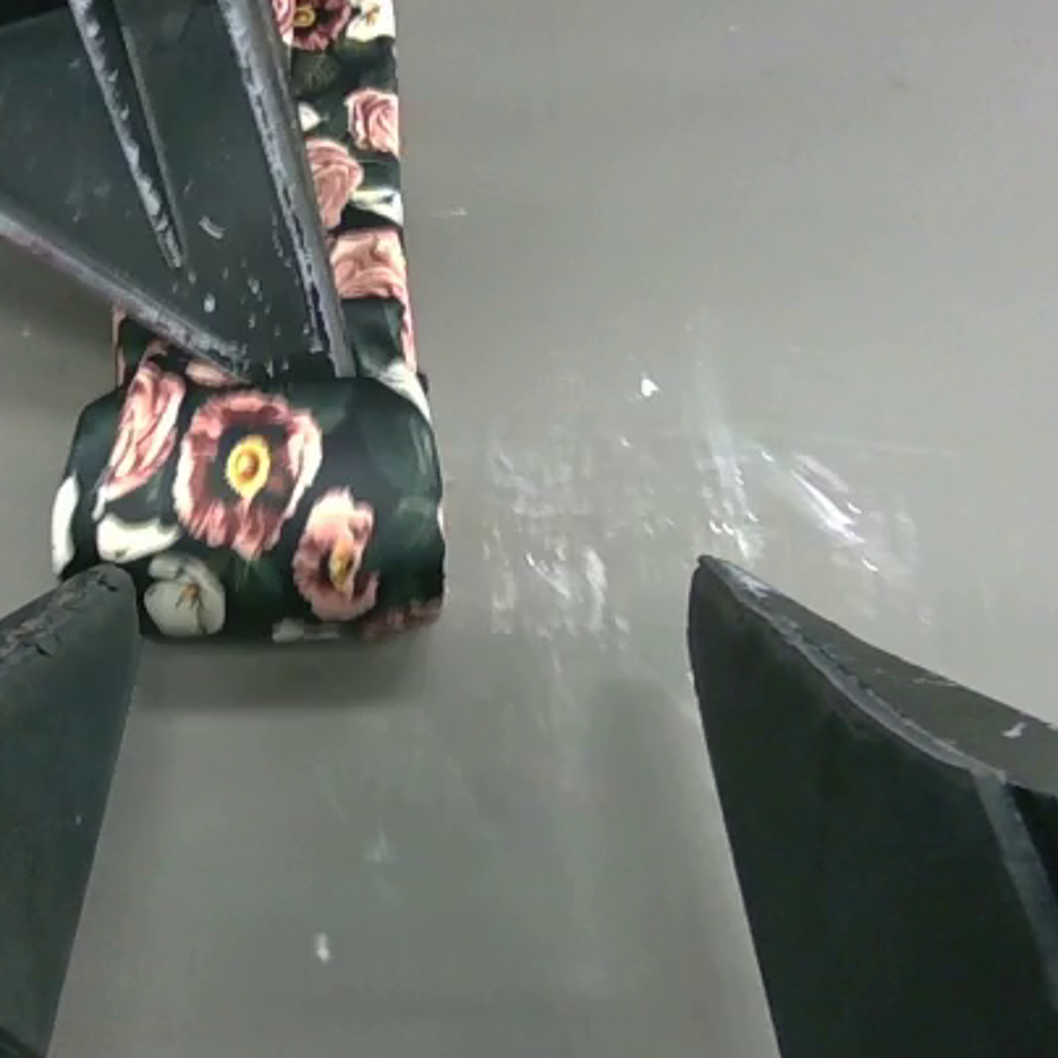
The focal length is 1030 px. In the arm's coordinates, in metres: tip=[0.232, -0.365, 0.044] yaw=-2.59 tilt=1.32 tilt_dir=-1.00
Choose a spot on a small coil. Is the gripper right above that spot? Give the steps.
Small coil: at (250, 509)
Spot straight below the gripper: (407, 588)
Gap right in the picture ≈ -0.021 m
Gap up in the picture ≈ 0.007 m
Picture right, in the arm's axes = (cos(yaw), sin(yaw)) = (cos(-2.59), sin(-2.59)) = (-0.852, -0.524)
Picture up, in the arm's axes = (-sin(yaw), cos(yaw)) = (0.524, -0.852)
Move = gap right × picture right + gap up × picture up = -0.021 × (-0.852, -0.524) + 0.007 × (0.524, -0.852) = (0.022, 0.005) m
Target = tip + move = (0.232, -0.365) + (0.022, 0.005) = (0.254, -0.360) m
Length of the move = √(0.022² + 0.005²) = 0.023 m
Lined up (within 0.02 m)? 0.023 ≥ 0.02, so no
